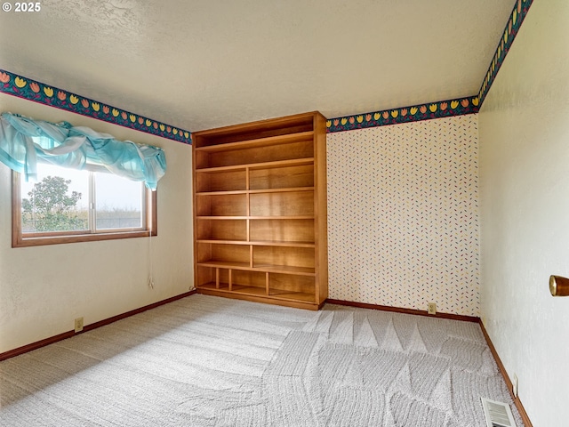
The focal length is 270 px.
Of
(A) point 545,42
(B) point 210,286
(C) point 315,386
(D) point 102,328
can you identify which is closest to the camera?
(A) point 545,42

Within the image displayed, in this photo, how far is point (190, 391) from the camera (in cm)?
185

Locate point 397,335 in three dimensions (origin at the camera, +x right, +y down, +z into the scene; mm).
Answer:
(1083, 1168, 2621)

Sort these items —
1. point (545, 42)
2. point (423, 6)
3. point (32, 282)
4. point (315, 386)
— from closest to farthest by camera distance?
point (545, 42) → point (423, 6) → point (315, 386) → point (32, 282)

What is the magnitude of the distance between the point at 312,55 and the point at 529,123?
1450 millimetres

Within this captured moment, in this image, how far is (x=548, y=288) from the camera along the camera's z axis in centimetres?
129

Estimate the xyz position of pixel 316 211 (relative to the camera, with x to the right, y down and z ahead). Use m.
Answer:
(0.39, -0.03, 3.34)

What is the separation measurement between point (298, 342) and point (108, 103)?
314cm

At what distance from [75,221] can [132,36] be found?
1918mm

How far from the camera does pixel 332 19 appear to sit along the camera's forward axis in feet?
5.54

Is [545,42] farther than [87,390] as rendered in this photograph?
No

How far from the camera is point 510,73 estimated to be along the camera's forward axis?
1754 millimetres

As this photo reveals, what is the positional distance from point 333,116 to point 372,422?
3.07 meters

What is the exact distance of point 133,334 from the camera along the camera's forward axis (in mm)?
2705

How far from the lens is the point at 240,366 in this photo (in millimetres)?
2154

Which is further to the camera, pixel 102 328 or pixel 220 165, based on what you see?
pixel 220 165

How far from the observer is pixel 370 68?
2309mm

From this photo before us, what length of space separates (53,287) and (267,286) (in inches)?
87.4

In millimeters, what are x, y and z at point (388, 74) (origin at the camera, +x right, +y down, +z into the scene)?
(915, -1219, 2404)

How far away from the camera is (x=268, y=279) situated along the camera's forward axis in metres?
3.73

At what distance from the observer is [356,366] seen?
212 centimetres

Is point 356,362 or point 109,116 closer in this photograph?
point 356,362

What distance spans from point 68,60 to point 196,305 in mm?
2838
